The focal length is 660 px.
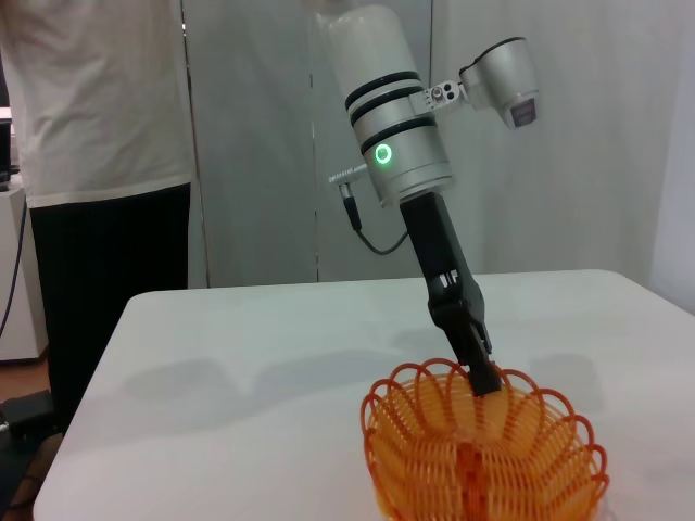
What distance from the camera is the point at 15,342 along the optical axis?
1.959 m

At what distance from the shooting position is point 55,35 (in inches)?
36.68

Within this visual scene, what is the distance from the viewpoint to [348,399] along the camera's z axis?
1.764 feet

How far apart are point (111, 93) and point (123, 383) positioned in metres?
0.608

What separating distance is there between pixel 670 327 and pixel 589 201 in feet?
1.713

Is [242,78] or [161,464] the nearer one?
[161,464]

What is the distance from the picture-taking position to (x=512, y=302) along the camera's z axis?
0.750m

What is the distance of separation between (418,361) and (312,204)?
133.8cm

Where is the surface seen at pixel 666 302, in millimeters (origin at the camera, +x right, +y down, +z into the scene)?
(351, 45, 750)

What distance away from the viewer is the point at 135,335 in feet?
2.108

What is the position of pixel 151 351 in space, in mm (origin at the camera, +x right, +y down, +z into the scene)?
(-189, 82, 613)

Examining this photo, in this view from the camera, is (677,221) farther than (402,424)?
Yes

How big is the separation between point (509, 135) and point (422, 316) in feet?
2.721

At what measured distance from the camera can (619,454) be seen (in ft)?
1.551

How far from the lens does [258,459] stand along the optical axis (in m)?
0.458

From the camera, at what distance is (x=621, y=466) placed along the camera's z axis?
0.458 meters

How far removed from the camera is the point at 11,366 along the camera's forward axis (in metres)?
1.981

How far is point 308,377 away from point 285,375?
21mm

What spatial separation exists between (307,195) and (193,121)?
1.219 feet

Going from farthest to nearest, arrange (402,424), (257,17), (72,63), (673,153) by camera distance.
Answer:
1. (257,17)
2. (72,63)
3. (673,153)
4. (402,424)

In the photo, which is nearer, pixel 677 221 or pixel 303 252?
pixel 677 221

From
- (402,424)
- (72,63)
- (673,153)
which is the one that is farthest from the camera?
(72,63)

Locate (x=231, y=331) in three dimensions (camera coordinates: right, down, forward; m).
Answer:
(-0.123, 0.069, 0.658)
